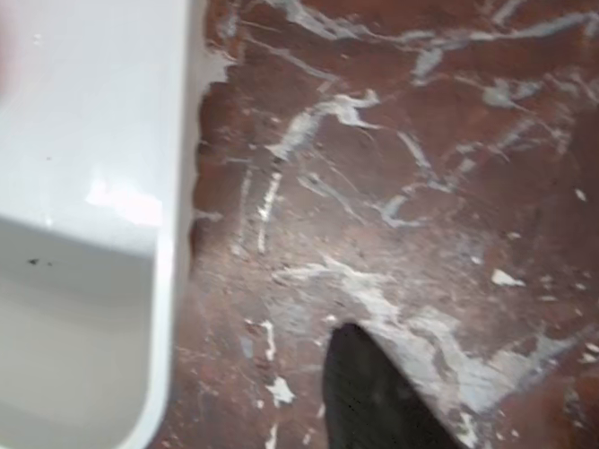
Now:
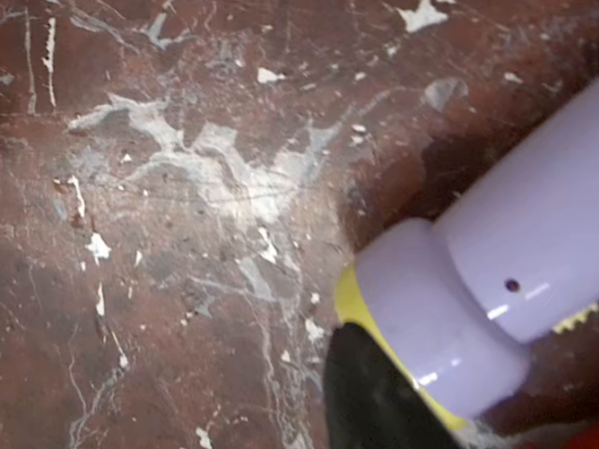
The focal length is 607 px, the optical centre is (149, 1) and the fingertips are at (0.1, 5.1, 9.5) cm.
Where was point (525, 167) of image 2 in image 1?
out of view
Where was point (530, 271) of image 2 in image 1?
out of view
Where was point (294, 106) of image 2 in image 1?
[527, 312]
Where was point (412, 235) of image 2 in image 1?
out of view
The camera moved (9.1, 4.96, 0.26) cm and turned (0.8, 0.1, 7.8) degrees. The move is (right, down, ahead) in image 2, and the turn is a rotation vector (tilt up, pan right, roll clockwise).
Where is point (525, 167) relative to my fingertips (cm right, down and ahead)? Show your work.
Match in image 1: out of view, so can't triangulate
Estimated depth ≈ 15.8 cm
Right of the camera ≈ 9.8 cm
Down from the camera ≈ 4.0 cm
Offset = (right, down, depth) − fingertips = (9.8, 4.0, 15.8) − (0.1, 5.1, 9.5) = (9.7, -1.1, 6.3) cm
Would closing now pinch that exact spot? no
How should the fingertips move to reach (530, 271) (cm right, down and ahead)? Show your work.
Match in image 1: out of view, so can't triangulate
Estimated depth ≈ 15.1 cm
Right of the camera ≈ 9.5 cm
Down from the camera ≈ 6.3 cm
Offset = (right, down, depth) − fingertips = (9.5, 6.3, 15.1) − (0.1, 5.1, 9.5) = (9.4, 1.2, 5.6) cm
Would closing now pinch that exact spot? no
